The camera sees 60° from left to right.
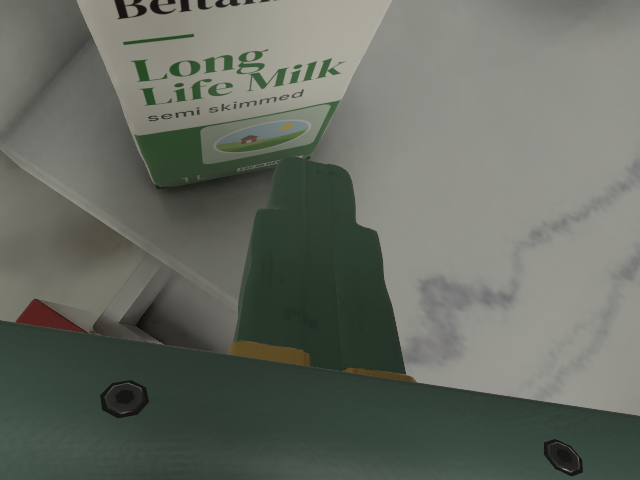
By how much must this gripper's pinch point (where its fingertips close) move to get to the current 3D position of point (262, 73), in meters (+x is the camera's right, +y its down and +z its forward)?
(-0.016, -0.045, 0.039)

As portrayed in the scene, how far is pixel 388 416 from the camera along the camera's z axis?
6.4 cm

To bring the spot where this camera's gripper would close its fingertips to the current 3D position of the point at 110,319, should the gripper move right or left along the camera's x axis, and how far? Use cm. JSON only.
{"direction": "left", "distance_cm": 13.1}

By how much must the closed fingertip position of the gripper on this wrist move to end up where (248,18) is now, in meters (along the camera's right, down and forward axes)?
(-0.017, -0.049, 0.004)

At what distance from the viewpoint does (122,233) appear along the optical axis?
0.314m

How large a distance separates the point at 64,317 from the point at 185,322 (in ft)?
0.396

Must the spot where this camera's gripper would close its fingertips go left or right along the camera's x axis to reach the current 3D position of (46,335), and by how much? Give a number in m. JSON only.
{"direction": "left", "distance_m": 0.027}

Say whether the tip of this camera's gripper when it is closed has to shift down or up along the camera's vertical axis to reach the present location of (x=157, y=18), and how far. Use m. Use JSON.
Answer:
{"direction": "up", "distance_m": 0.045}

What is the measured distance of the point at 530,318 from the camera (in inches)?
12.82

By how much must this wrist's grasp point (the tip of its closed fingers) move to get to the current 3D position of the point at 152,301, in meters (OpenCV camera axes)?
(-0.127, 0.061, 0.277)

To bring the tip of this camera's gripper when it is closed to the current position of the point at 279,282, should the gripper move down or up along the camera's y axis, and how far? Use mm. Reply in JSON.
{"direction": "down", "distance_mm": 21}

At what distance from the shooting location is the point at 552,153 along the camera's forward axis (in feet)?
1.143

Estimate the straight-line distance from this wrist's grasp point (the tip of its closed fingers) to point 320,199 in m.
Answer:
0.023

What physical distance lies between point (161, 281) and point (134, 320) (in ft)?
0.114

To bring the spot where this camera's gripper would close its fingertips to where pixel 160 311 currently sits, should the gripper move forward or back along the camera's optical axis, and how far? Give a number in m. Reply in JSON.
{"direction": "forward", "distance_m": 0.279}

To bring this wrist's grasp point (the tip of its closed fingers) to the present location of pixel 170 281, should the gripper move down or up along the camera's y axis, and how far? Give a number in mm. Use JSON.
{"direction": "down", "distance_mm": 46}

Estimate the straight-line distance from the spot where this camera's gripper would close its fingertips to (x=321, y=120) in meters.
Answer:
0.111

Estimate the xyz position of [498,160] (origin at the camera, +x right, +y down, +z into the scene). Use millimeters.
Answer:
(110, -49, 340)

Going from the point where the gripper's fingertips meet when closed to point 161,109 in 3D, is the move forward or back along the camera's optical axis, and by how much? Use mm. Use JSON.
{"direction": "forward", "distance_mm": 47}
